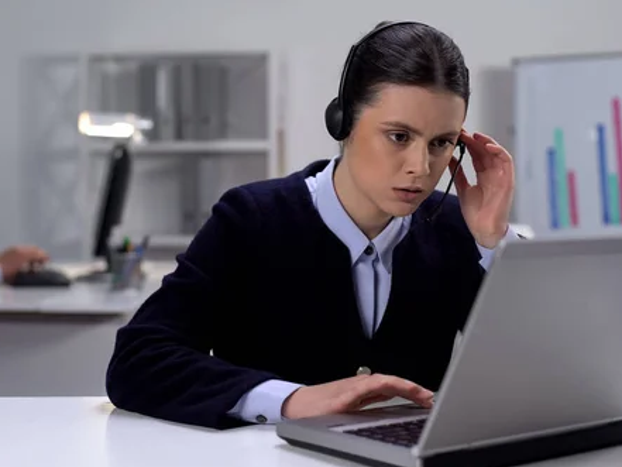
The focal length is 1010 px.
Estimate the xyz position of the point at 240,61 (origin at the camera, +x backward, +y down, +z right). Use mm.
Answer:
(-4915, -840, -344)

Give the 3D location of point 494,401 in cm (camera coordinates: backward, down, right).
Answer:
(-89, 15, 16)

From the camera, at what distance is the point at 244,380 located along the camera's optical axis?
119 cm

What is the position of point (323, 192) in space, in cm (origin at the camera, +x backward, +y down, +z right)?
(-150, -6, 2)

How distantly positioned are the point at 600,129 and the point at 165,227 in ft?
6.97

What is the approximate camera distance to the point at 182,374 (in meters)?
1.22

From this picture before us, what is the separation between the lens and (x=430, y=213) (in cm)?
154

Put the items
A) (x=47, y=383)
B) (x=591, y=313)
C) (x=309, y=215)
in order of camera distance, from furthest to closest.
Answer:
(x=47, y=383) > (x=309, y=215) > (x=591, y=313)

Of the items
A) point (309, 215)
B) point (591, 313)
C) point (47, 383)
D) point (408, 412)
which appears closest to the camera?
point (591, 313)

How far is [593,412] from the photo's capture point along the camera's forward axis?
1.02 metres

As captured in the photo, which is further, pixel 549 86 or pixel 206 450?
pixel 549 86

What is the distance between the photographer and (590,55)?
15.4ft

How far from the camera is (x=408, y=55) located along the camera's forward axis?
1335 mm

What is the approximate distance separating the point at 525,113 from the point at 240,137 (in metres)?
1.37

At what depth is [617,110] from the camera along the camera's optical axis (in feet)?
15.4

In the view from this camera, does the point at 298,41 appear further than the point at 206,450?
Yes

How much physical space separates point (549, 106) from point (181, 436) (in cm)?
395

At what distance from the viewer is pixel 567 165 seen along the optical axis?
15.6 ft

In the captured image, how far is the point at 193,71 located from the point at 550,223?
6.05 feet

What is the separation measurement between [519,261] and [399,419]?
0.98 ft

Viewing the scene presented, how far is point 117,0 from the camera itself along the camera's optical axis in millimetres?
5013

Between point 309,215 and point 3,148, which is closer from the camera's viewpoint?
point 309,215

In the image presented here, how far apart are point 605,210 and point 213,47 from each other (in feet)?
6.71
